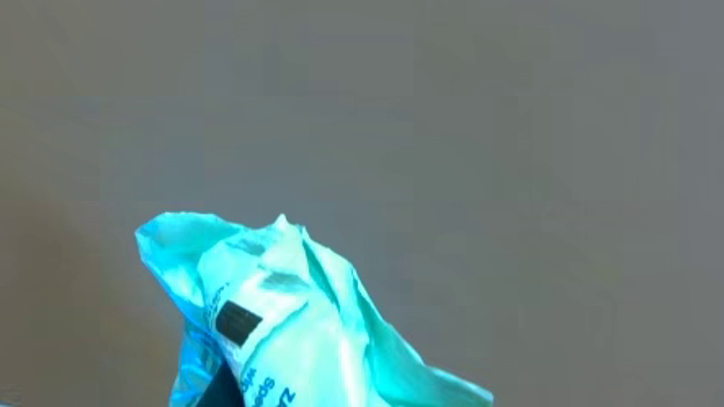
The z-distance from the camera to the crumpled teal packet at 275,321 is 7.6 centimetres.
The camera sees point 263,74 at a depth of 19.0 centimetres.
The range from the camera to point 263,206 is 20.2 centimetres.
